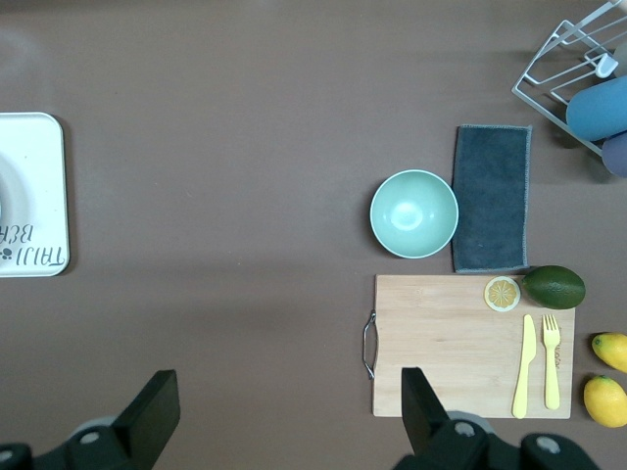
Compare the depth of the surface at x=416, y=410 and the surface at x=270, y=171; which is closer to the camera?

For the surface at x=416, y=410 versus the surface at x=270, y=171, closer to the camera is the surface at x=416, y=410.

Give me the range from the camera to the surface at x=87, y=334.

The depth of the surface at x=87, y=334 is 62.7 centimetres.

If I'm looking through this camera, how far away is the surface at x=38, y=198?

The range from the camera to the surface at x=38, y=198 is 61.4 centimetres.

